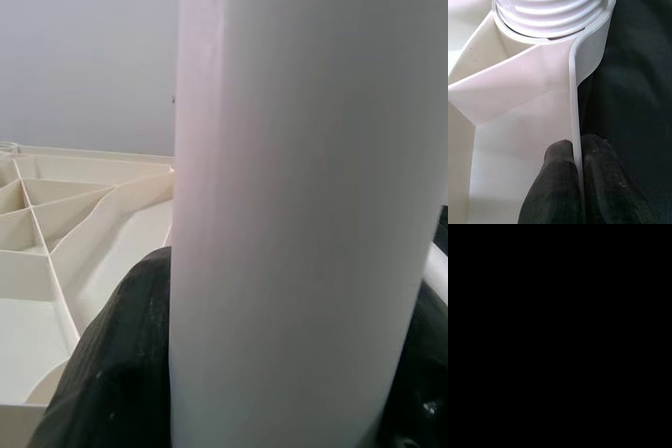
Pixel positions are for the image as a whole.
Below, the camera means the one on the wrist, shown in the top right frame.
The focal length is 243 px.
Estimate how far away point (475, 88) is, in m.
0.126
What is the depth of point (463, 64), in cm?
13.7
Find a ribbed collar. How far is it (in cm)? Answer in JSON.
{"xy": [553, 13], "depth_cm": 10.6}
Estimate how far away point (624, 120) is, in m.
0.127
